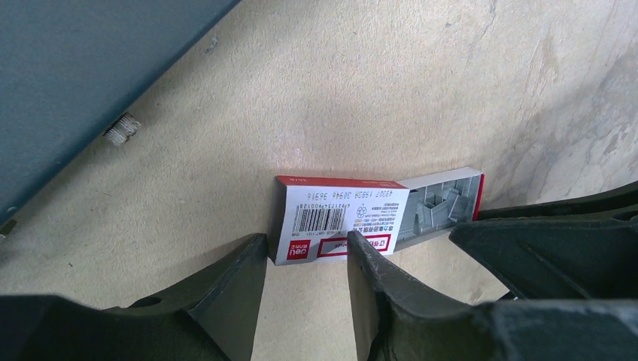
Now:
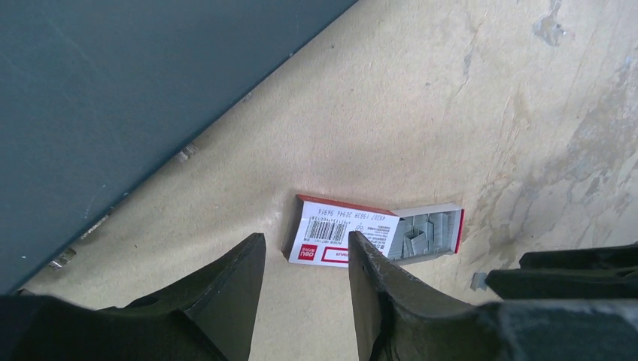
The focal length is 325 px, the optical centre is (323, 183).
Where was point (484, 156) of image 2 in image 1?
[507, 116]
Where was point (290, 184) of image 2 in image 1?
[279, 164]
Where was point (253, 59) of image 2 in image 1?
out of view
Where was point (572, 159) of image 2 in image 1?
[595, 115]
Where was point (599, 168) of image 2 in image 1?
[619, 123]
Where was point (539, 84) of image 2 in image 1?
[571, 24]
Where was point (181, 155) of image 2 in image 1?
[113, 135]
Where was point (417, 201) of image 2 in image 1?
[433, 174]
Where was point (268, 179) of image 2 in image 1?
[249, 159]
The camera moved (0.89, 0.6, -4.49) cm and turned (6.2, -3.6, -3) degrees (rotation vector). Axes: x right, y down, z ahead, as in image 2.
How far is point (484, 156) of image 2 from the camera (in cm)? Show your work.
Same point in image 1: (507, 116)
Lens distortion: small
Corrected for the turn = (507, 116) rotated by (-6.2, 3.6, 3) degrees = (534, 161)
Disparity in x = 534 - 484 = 50 px
Pixels from centre = 534 - 323 = 211 px
Depth = (focal length * move right - pixels from centre * move ahead) / disparity = (325 * 0.89 - 211 * (-4.49)) / 50 = (289.25 - (-947.39)) / 50 = 1236.64 / 50 = 24.7 cm
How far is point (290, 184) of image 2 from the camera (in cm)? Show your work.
Same point in image 1: (279, 164)
Lens distortion: small
Corrected for the turn = (279, 164) rotated by (-6.2, 3.6, 3) degrees = (300, 197)
Disparity in y = 197 - 184 = 13 px
Pixels from centre = 197 - 183 = 14 px
Depth = (focal length * move down - pixels from centre * move ahead) / disparity = (325 * 0.6 - 14 * (-4.49)) / 13 = (195 - (-62.86)) / 13 = 257.86 / 13 = 19.8 cm
